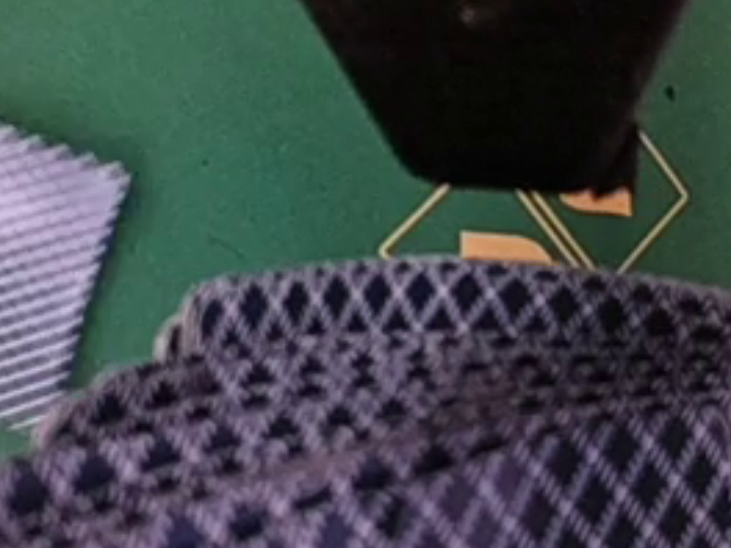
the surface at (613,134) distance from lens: 2.5 in
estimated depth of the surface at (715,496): 2.5 in
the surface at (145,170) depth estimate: 8.8 in
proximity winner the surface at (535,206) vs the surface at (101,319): the surface at (101,319)
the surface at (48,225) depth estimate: 8.3 in
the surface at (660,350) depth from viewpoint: 2.8 in
